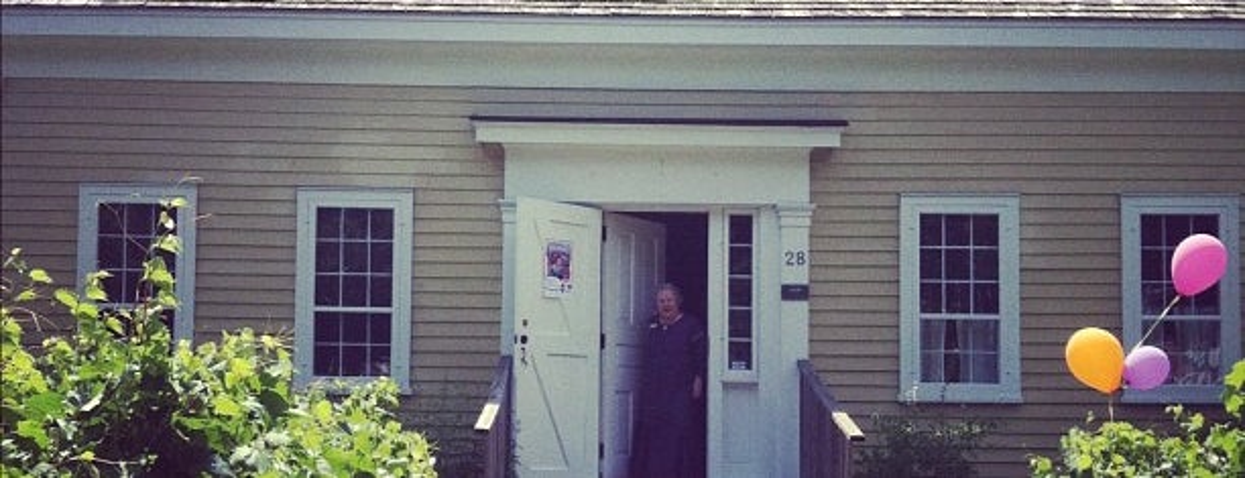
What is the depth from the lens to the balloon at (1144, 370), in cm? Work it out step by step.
Edges: (1124, 367), (1171, 367)
Real size parallel to the image plane ≈ 28.1 cm
Apparent size = 1171 − 1124 = 47 px
Focal length ≈ 1540 px
Depth = focal length × real size ÷ apparent size = 1540 × 28.1 ÷ 47 = 920.7 cm
